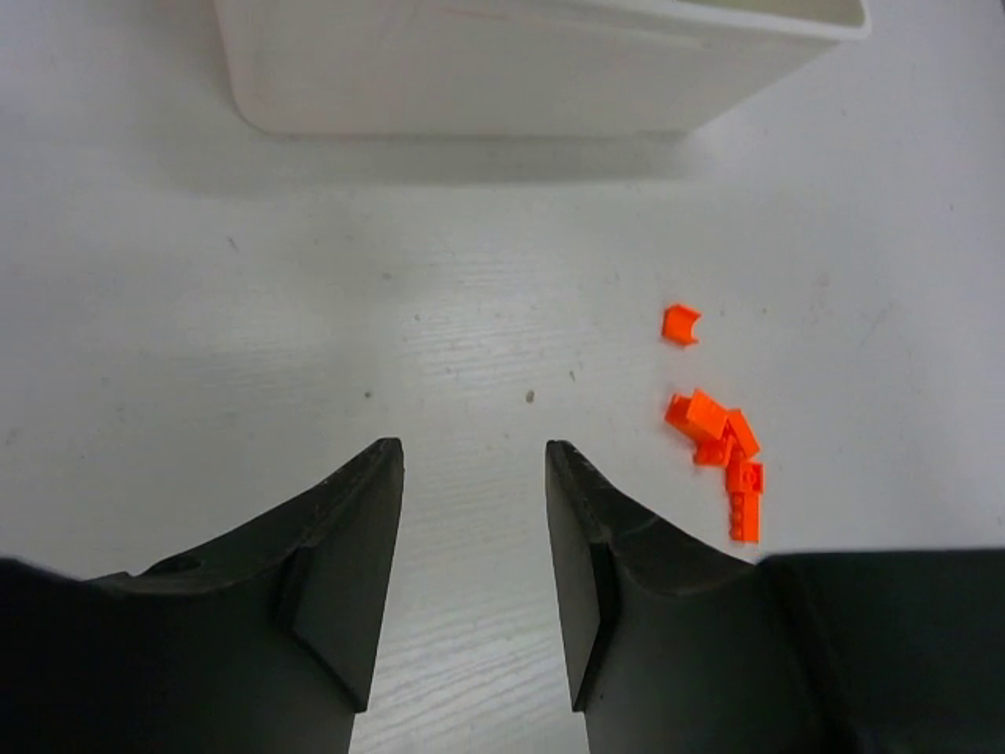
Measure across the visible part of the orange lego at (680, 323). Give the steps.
Physical size ≈ 1.9 cm
Edges: (679, 342), (683, 305)
Apparent size = √((683 - 679)² + (342 - 305)²) = 37 px
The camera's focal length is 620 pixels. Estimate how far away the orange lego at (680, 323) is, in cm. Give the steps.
Distance = focal length · physical size / apparent size = 620 · 1.9 / 37 = 31.8 cm
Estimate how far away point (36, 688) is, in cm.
3.7
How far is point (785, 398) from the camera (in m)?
0.338
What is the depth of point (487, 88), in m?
0.233
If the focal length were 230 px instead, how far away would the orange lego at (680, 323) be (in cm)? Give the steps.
Distance = focal length · physical size / apparent size = 230 · 1.9 / 37 = 11.8 cm
